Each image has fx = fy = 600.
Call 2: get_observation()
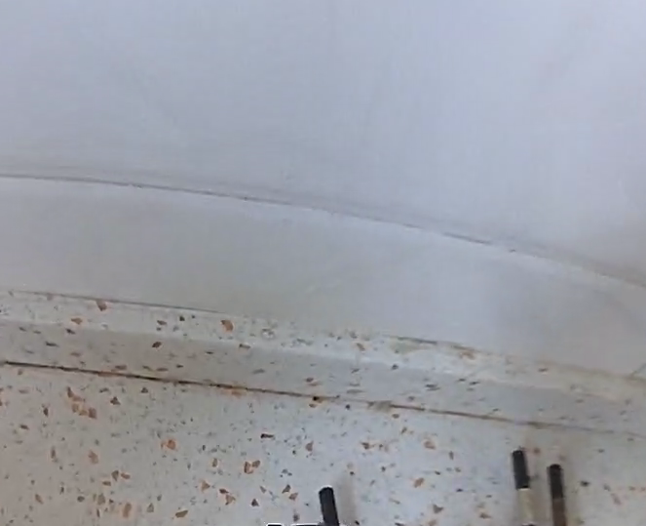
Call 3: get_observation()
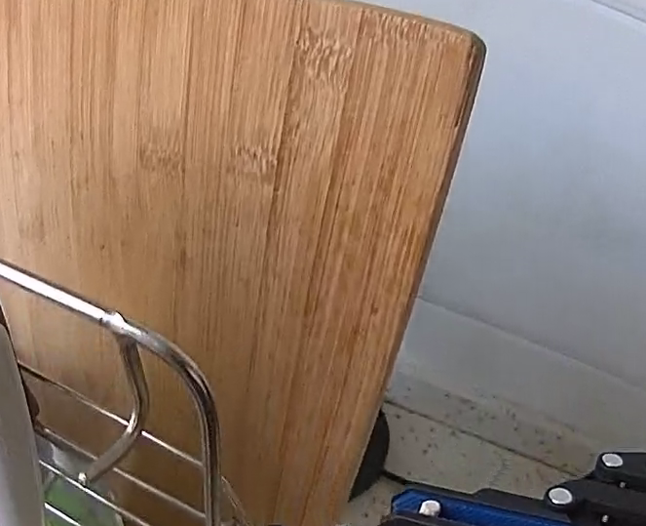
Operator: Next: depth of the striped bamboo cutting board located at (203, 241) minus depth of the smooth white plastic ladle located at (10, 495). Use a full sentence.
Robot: Subtracting the depth of the smooth white plastic ladle located at (10, 495) from that of the striped bamboo cutting board located at (203, 241) gives 2.9 inches.
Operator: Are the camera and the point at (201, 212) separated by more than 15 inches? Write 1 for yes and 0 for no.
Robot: 0
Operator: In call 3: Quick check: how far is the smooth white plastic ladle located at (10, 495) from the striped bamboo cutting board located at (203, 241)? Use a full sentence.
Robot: The smooth white plastic ladle located at (10, 495) and the striped bamboo cutting board located at (203, 241) sit about 4.5 inches from each other.
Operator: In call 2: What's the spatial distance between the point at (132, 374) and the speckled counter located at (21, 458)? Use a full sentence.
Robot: distance from the point at (132, 374) to the speckled counter located at (21, 458) is roughly 2.9 inches
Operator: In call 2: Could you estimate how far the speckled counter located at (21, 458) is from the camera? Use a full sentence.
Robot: The speckled counter located at (21, 458) appears at a camera distance of 10.2 inches.
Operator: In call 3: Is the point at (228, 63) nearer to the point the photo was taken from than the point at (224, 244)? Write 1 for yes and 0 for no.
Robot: 1
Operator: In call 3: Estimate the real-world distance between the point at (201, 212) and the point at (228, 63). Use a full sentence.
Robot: The point at (201, 212) and the point at (228, 63) sit about 2.3 inches from each other.
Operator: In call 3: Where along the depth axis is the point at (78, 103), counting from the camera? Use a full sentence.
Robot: In camera coordinates, the point at (78, 103) has a depth of 8.7 inches.
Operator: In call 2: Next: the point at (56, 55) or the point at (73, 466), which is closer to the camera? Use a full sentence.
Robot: Comparing how far the point at (56, 55) and the point at (73, 466) are from the camera, the nearer is the point at (56, 55).
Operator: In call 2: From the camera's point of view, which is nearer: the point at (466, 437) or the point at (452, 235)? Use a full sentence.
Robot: From the camera's viewpoint, the closer of the point at (466, 437) and the point at (452, 235) is the point at (452, 235).
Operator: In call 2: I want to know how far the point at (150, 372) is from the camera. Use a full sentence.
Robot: The range from the camera to the point at (150, 372) is 11.6 inches.
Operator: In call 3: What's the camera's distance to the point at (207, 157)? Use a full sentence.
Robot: The depth of the point at (207, 157) is 8.2 inches.
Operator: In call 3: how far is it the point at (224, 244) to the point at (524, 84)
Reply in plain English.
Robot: Straight-line distance, the point at (224, 244) to the point at (524, 84): 11.9 inches.
